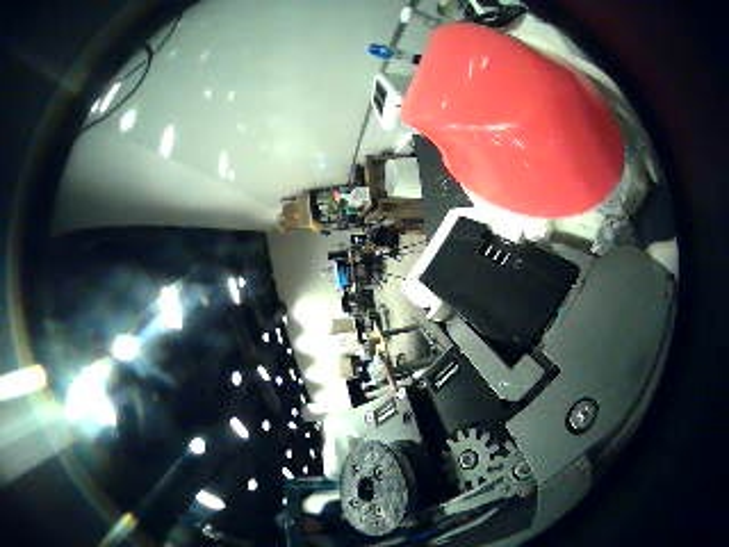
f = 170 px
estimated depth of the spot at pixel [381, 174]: 4.3 ft
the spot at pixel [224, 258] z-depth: 12.5 ft
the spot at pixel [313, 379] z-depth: 20.9 ft
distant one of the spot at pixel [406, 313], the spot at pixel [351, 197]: The spot at pixel [406, 313]
